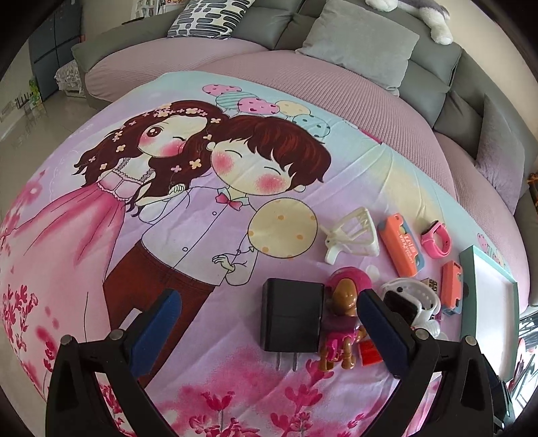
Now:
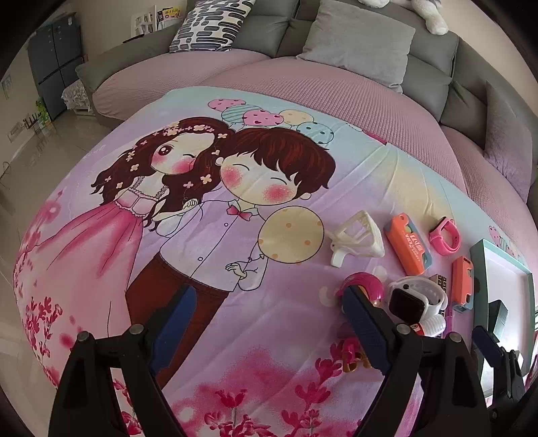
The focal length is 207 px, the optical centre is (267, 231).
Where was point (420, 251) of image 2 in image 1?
[414, 253]
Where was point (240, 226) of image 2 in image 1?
[229, 215]
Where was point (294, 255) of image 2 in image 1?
[285, 249]
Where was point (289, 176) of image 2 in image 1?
[283, 167]
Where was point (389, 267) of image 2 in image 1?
[381, 267]
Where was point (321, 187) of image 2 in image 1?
[316, 180]
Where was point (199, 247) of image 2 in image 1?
[184, 236]
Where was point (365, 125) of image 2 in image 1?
[361, 124]
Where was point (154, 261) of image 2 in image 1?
[135, 249]
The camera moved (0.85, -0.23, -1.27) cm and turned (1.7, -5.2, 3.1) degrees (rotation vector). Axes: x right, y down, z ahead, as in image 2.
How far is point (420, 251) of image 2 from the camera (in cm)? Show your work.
Same point in image 1: (414, 253)
Lens distortion: too large to triangulate
Depth ≈ 17.8 cm
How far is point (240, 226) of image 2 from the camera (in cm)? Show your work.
Same point in image 1: (229, 215)
Lens distortion: small
Corrected for the turn = (229, 215) rotated by (-1.7, 5.2, -3.1) degrees = (248, 223)
Disparity in x = 248 - 240 = 8 px, too small to triangulate
Depth ≈ 20.2 cm
